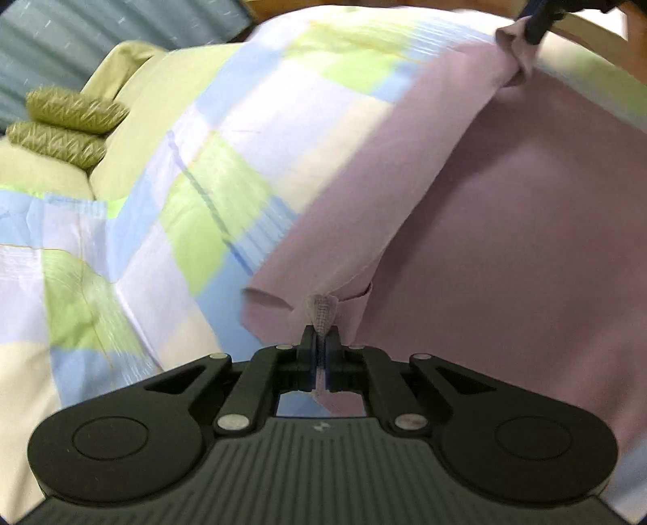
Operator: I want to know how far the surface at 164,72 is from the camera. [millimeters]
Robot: The camera is 647 millimeters from the surface at 164,72.
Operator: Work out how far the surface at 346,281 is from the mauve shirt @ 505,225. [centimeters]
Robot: Estimated: 12 centimeters.
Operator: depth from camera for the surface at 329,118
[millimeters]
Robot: I'd estimate 277 millimeters.
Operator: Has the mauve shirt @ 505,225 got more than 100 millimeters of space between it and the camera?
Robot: yep
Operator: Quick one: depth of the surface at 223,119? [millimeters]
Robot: I'd estimate 356 millimeters.
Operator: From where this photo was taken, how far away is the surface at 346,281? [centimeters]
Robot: The depth is 17 centimeters.
